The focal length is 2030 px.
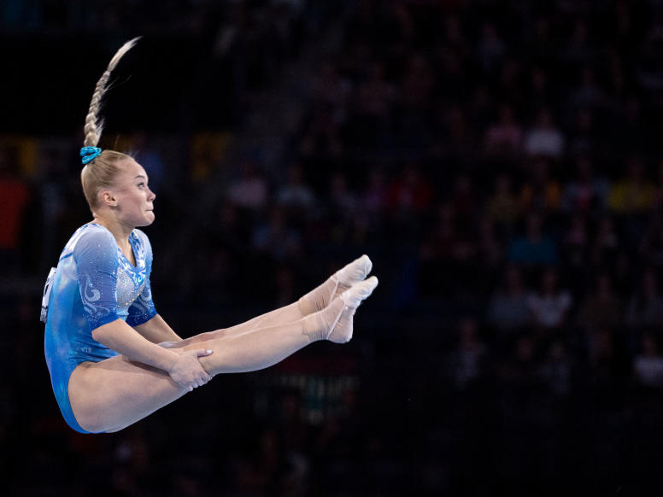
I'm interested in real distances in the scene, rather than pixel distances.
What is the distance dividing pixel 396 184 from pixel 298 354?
3.34 metres

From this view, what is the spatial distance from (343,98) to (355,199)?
6.23ft

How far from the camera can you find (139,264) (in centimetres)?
1020

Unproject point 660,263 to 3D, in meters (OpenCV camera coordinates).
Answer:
(3.00, 0.14, 18.53)

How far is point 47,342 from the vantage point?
9.95 m

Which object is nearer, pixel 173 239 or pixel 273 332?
pixel 273 332

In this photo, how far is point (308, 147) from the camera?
21.0 meters

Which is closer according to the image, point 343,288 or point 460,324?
point 343,288

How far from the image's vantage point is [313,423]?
1730 centimetres

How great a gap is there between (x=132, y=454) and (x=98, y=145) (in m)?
6.91

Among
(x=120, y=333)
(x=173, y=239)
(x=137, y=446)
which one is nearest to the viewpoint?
(x=120, y=333)

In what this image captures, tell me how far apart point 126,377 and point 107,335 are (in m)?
0.36

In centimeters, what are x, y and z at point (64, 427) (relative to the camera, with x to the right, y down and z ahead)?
(-230, 154, 1754)

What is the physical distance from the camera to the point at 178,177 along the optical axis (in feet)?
76.9

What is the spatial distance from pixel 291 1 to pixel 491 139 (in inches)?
165

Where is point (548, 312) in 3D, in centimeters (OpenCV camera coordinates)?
(192, 56, 1802)

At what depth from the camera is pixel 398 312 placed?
60.2ft

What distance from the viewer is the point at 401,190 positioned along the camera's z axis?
20.1 meters

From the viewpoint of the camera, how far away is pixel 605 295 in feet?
58.4

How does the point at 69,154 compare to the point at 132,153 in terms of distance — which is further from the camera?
the point at 69,154

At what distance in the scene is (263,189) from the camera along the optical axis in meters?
20.5

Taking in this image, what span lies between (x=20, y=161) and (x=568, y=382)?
10856 mm

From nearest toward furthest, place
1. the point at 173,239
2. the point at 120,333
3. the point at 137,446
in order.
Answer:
the point at 120,333, the point at 137,446, the point at 173,239
